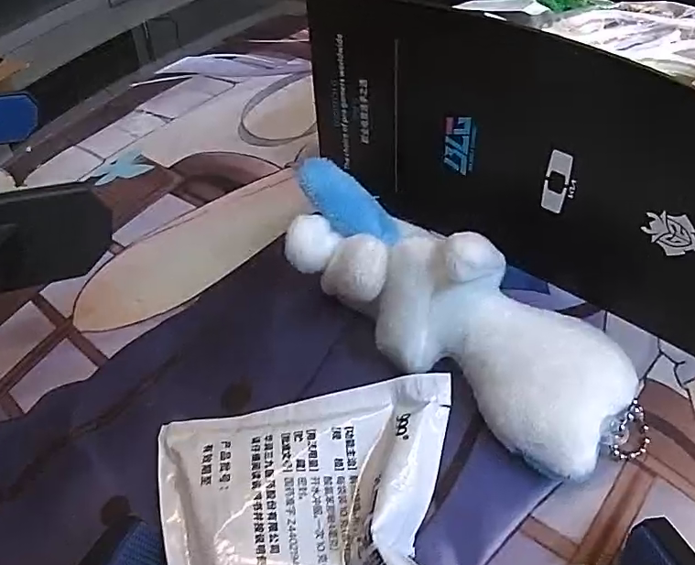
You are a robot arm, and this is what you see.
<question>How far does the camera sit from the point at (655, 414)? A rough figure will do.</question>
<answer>0.13 m</answer>
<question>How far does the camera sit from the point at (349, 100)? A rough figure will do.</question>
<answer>0.16 m</answer>
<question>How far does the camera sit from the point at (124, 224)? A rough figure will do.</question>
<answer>0.19 m</answer>
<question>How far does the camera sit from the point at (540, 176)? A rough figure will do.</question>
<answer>0.14 m</answer>
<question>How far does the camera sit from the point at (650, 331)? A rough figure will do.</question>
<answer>0.14 m</answer>
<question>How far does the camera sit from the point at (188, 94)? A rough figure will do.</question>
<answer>0.26 m</answer>
